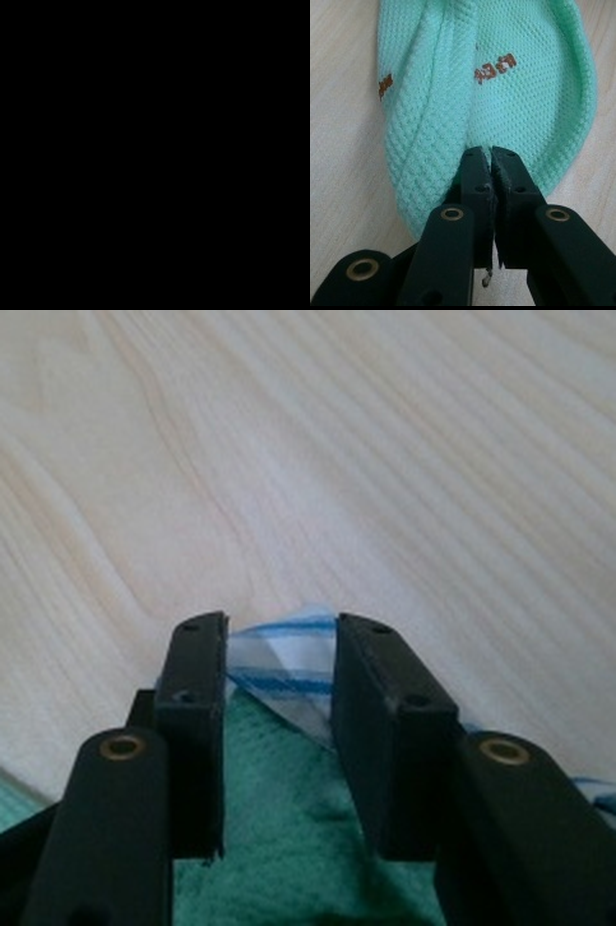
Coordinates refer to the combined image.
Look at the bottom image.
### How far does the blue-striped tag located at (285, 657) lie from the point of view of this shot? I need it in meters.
The depth is 0.108 meters.

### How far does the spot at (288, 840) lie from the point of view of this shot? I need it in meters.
The depth is 0.090 meters.

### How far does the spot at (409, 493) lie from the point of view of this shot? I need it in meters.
The depth is 0.142 meters.

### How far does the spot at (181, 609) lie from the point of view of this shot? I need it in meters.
The depth is 0.127 meters.

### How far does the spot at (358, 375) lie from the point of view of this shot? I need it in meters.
The depth is 0.154 meters.

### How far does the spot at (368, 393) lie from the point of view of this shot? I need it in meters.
The depth is 0.152 meters.

